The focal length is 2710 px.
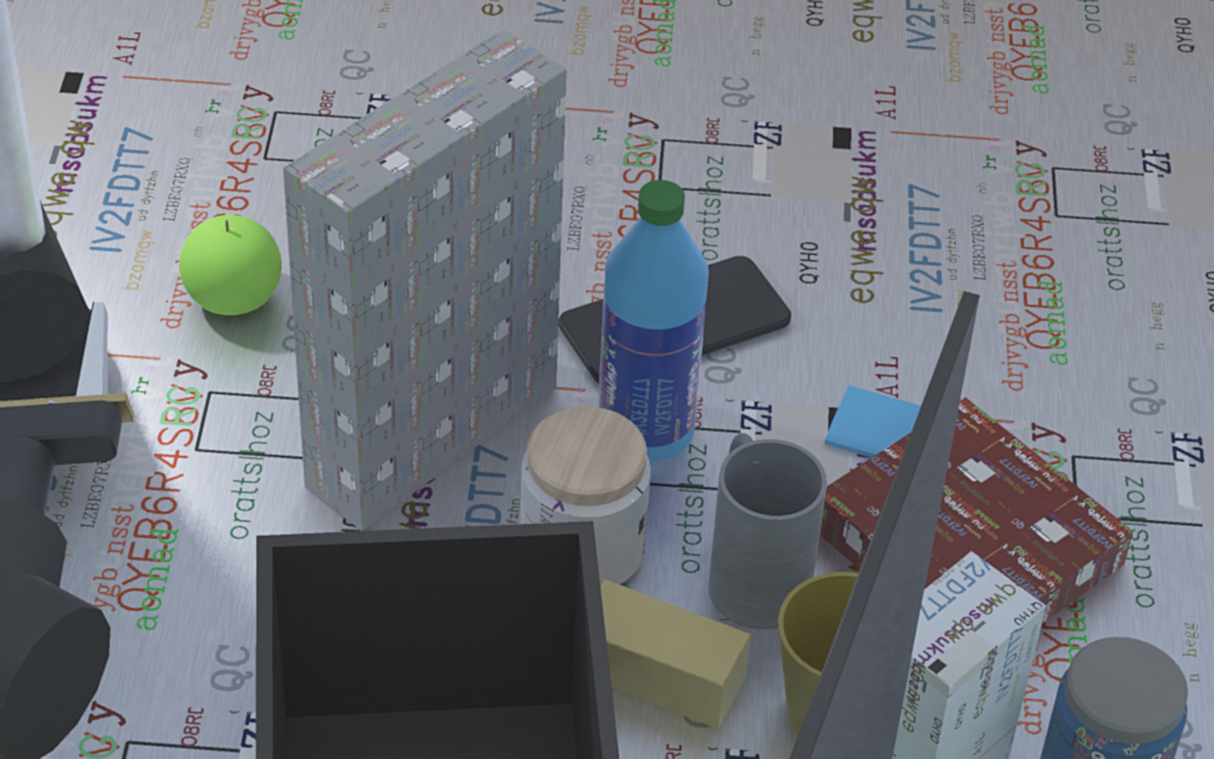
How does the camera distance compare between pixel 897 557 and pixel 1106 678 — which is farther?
pixel 1106 678

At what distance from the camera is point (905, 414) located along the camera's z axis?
191.5cm

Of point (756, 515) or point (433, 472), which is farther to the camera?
point (433, 472)

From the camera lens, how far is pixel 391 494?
183.1cm

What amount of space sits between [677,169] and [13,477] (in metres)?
0.769

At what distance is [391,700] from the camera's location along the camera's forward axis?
171.2 centimetres

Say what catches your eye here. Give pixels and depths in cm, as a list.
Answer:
- box (672,655): 170.7 cm

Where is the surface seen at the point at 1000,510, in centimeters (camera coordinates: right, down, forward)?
(26.3, 8.8, 181.3)

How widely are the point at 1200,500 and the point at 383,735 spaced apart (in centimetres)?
59.3

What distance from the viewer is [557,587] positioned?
164.5cm

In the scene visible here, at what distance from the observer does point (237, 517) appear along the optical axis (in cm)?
183.2

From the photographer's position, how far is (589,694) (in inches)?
62.06

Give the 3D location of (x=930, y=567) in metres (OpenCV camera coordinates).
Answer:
(0.212, 0.123, 1.776)

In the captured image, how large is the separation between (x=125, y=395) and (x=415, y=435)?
34.3 cm

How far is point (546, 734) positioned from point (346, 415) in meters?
0.244

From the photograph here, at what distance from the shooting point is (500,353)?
1841 mm

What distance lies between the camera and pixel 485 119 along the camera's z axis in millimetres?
1679

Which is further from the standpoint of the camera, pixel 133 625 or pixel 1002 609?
pixel 133 625
